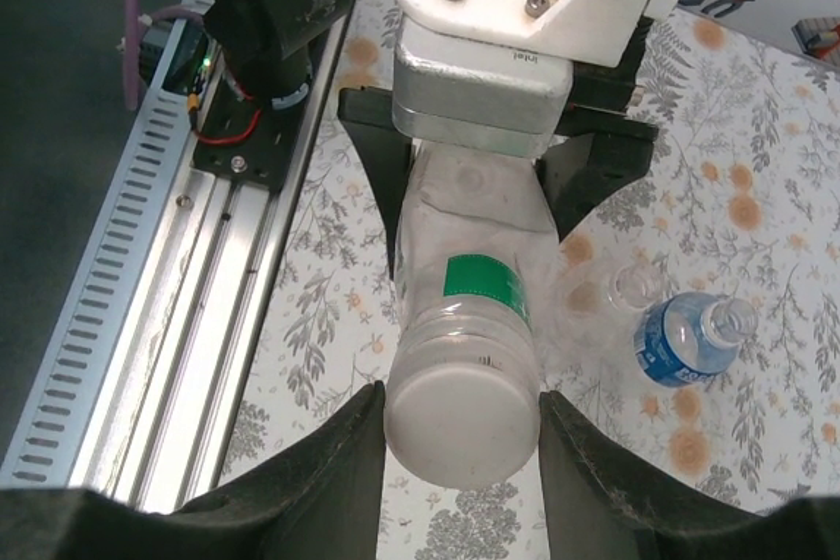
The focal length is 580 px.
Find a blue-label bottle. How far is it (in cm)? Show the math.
Location: (676, 344)
Endpoints: (635, 351), (756, 321)
Span in pixels = sqrt((756 - 635)**2 + (351 - 321)**2) = 125 px
True span ~ 8.8 cm
Depth = focal length * true span / span in pixels = 580 * 8.8 / 125 = 40.8 cm
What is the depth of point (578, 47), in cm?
13.0
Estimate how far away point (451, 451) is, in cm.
14.4
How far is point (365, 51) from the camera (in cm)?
52.1
